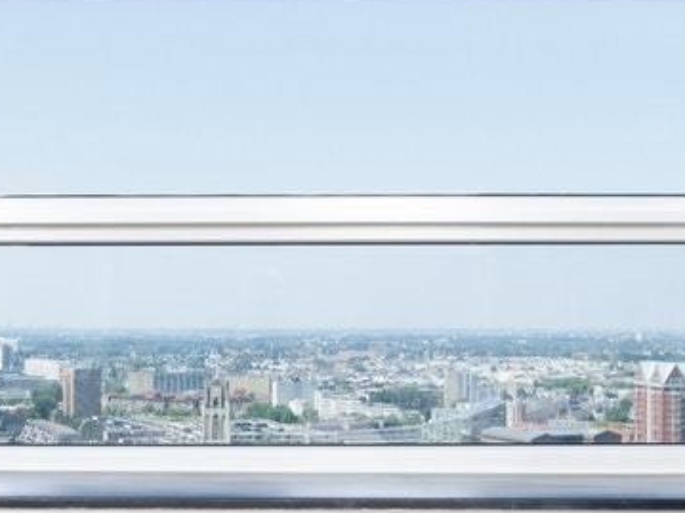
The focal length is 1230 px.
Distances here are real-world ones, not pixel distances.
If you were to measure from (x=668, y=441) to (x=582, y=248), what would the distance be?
48 cm

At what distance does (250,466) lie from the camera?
2.78 m

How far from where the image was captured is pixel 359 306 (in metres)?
2.88

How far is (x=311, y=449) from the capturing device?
9.16ft

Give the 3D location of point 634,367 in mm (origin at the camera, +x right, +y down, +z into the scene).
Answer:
(665, 258, 2894)

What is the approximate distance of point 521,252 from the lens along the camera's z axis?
2.91 m

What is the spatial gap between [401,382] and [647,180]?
0.72 meters

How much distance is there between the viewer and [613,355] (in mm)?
2896

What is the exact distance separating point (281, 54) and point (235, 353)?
70cm

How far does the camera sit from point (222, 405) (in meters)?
2.83

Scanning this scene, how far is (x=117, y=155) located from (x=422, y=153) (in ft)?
2.30

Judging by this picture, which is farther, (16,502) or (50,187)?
(50,187)

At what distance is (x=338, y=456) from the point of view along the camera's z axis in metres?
2.79

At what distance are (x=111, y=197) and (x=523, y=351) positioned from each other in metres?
1.01

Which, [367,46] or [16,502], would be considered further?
[367,46]

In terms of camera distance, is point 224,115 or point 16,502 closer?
point 16,502

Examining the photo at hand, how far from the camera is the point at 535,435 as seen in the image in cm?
287

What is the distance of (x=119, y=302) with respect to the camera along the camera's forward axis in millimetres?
2845

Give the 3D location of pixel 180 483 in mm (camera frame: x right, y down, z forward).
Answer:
(-345, 483, 2577)

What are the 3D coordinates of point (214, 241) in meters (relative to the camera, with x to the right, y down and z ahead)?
(-0.30, -0.03, 2.86)

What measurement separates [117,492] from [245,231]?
700 millimetres
